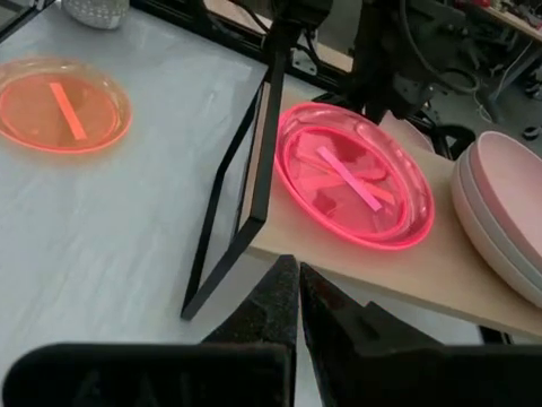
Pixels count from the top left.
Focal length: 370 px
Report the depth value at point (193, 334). ~33.3 centimeters
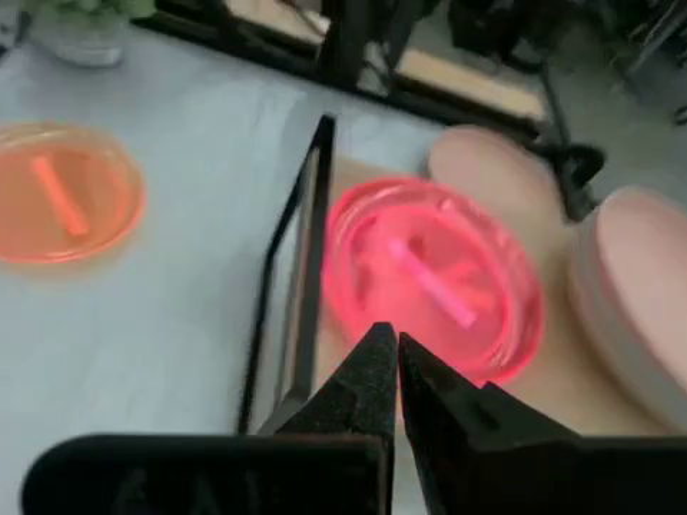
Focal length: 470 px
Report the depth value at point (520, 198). ~62.6 centimeters
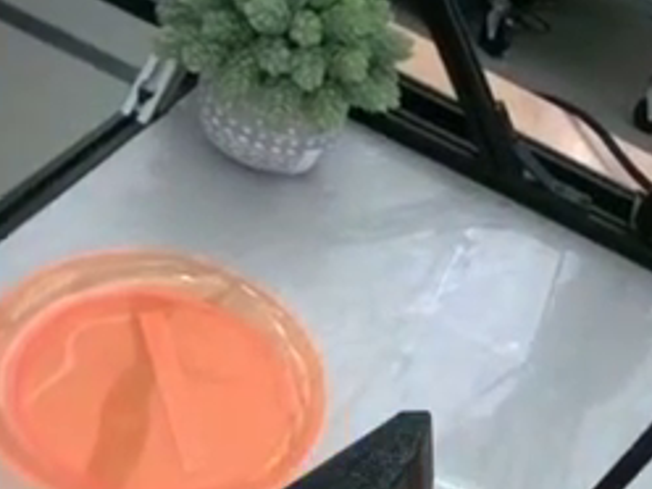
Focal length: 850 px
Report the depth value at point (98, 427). ~39.5 centimeters
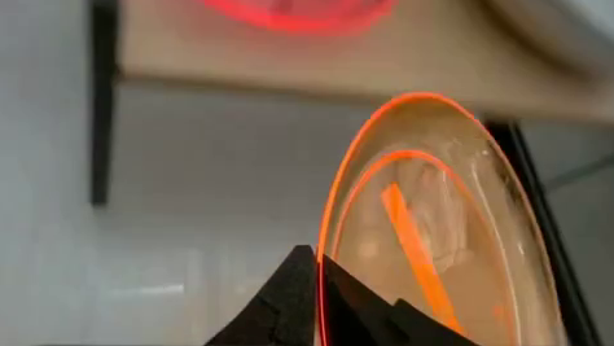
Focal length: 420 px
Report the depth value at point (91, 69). ~14.7 centimeters
